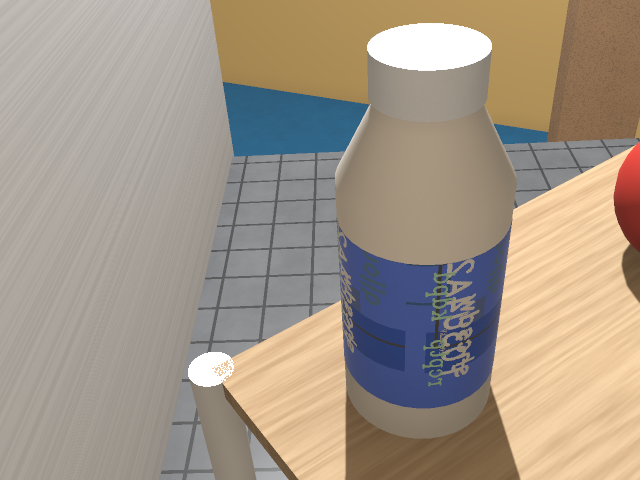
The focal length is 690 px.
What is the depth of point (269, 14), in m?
2.726
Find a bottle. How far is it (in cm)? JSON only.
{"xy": [423, 233], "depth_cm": 17.1}
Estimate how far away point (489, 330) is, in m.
0.203
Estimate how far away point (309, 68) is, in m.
2.788
